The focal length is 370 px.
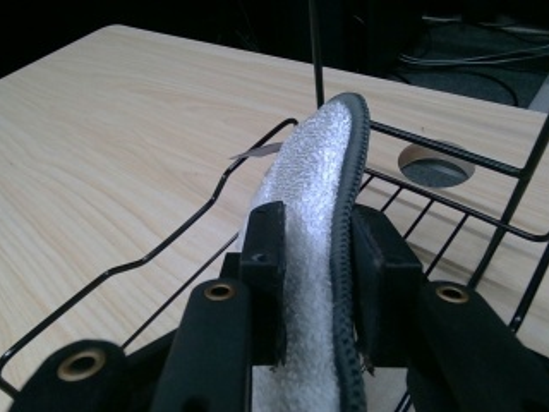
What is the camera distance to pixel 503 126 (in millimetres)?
261

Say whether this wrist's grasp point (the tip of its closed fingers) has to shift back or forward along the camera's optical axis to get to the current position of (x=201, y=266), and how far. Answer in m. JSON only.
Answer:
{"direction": "forward", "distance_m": 0.115}

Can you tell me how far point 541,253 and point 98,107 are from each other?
1.310ft

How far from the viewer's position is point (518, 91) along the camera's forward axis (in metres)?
1.282

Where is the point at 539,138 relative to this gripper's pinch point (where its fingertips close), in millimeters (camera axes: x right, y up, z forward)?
(92, 35, 30)

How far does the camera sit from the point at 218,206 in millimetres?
259

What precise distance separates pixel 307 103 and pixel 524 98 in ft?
4.179

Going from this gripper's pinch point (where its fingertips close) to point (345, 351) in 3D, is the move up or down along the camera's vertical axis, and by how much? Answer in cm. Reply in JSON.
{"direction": "down", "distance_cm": 2.2}

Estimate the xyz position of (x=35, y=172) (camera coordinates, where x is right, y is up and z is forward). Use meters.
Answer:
(-0.212, 0.030, 0.328)

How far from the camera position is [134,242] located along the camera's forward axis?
0.250 metres

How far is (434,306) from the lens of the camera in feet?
0.218

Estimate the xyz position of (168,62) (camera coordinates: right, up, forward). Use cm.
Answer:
(-12.2, 16.6, 43.1)

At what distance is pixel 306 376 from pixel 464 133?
0.786 ft

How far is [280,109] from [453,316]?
0.282 m

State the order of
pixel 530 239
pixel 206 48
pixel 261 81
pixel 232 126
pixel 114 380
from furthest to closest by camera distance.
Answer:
pixel 206 48, pixel 261 81, pixel 232 126, pixel 530 239, pixel 114 380

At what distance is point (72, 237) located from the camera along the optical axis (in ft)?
0.866

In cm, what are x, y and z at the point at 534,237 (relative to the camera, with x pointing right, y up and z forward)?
(11.5, -1.4, 16.2)

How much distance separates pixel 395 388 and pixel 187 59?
395 mm

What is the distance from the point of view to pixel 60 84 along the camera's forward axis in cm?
44.3

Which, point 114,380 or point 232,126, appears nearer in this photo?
point 114,380

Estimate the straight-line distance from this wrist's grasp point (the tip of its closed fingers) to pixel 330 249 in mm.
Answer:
21

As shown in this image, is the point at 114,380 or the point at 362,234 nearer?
the point at 114,380

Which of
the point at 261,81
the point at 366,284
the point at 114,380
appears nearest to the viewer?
the point at 114,380

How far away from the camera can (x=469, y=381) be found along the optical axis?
5.0 centimetres

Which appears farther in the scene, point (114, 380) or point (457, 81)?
point (457, 81)

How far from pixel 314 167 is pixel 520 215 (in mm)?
163

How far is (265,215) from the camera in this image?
0.313 ft
